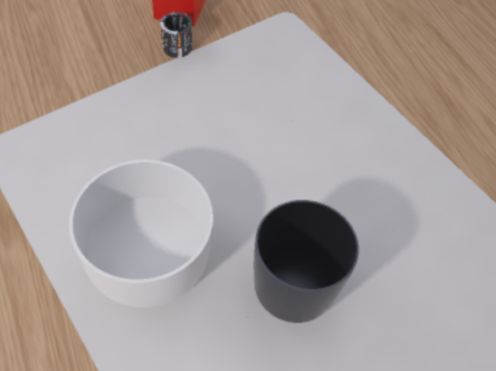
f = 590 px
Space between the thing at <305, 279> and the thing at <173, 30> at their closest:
10in
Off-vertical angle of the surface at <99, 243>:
90 degrees
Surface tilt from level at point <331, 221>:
88 degrees
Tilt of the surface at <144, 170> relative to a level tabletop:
89 degrees
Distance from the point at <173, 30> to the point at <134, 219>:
10in
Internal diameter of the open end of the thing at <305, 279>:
3in
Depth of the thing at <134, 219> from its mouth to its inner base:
2in
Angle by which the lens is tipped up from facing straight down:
34 degrees
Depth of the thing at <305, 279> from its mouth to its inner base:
3in
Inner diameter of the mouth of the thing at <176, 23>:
1in
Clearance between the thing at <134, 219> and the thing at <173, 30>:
7in
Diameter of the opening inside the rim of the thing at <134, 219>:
4in
